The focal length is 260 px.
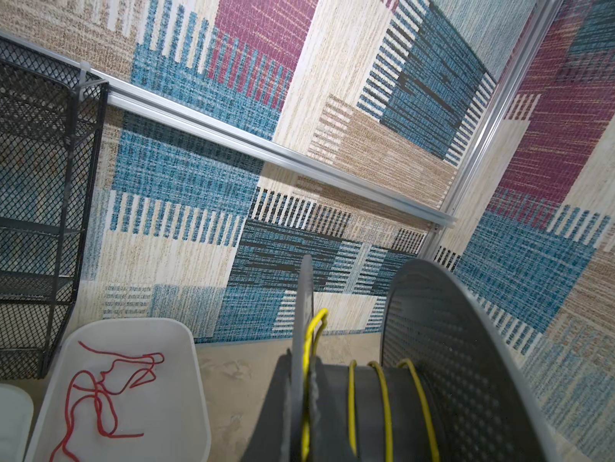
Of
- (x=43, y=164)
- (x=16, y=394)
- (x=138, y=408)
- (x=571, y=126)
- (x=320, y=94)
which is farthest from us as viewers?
(x=571, y=126)

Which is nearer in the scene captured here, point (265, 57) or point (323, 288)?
point (265, 57)

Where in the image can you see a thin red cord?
(107, 384)

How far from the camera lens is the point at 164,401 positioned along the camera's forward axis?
37.7 centimetres

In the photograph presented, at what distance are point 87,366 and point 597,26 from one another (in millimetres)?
1113

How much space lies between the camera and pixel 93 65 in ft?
1.012

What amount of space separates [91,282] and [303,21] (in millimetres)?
510

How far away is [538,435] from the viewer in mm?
70

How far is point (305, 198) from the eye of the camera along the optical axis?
0.538 m

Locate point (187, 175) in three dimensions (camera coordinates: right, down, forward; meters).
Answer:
(-0.196, -0.085, 0.415)

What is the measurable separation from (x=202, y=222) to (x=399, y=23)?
1.622ft

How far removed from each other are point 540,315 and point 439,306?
25.73 inches

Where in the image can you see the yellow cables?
[384, 399]

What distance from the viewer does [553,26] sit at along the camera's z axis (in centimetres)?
61.9

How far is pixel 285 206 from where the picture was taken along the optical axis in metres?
0.524

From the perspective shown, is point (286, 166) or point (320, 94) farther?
point (320, 94)

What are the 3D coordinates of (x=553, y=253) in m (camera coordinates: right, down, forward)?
(0.530, 0.044, 0.571)

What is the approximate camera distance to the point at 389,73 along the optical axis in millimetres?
501

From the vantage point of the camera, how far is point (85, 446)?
0.298 m
